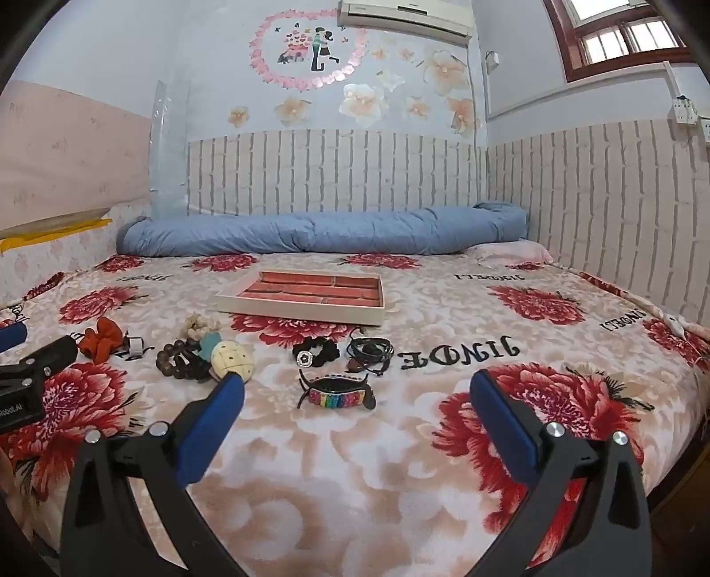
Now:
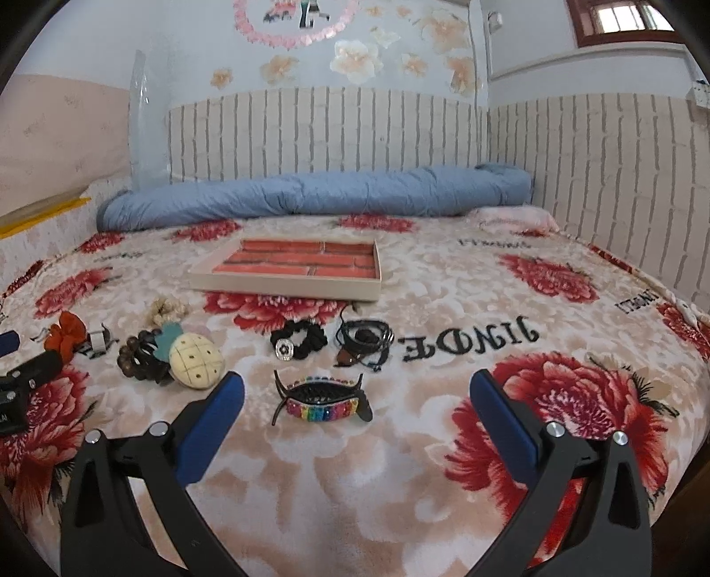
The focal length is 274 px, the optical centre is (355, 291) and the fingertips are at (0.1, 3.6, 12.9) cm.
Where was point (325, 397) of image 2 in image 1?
[339, 389]
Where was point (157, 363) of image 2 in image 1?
[199, 363]
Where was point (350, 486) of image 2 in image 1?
[358, 450]
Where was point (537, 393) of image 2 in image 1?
[511, 391]
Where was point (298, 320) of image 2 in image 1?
[315, 337]
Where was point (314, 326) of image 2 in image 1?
[329, 342]
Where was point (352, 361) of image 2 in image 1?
[360, 368]
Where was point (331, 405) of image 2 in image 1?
[344, 393]
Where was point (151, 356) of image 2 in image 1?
[194, 357]
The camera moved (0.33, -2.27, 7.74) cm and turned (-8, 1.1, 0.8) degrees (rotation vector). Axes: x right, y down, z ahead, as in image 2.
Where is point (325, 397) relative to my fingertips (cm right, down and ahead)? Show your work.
In image 1: (339, 389)
Lens distortion: small
Without the rotation = (339, 389) rotated by (8, -1.1, -0.8) degrees = (335, 348)
Shift in y = 348 - 397 = -49 px
Pixels from centre = 348 - 291 = 57 px
Depth = (focal length * move down - pixels from centre * move ahead) / shift = (274 * (-2.27) - 57 * 7.74) / (-49) = (-621.98 - 441.18) / (-49) = -1063.16 / (-49) = 21.7 cm
Right of the camera ≈ -2.5 cm
Down from the camera ≈ 8.9 cm
From the fingertips = (right, down, depth) - fingertips = (-2.5, 8.9, 21.7) - (0.1, 3.6, 12.9) = (-2.6, 5.3, 8.8) cm
Would the fingertips close on that exact spot? no
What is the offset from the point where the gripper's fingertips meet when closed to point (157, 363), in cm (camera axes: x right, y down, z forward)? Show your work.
In image 1: (199, 363)
Lens distortion: too large to triangulate
Depth by eye ≈ 21.4 cm
Right of the camera ≈ -19.8 cm
Down from the camera ≈ 7.2 cm
From the fingertips = (right, down, depth) - fingertips = (-19.8, 7.2, 21.4) - (0.1, 3.6, 12.9) = (-19.9, 3.6, 8.5) cm
Would the fingertips close on that exact spot? no
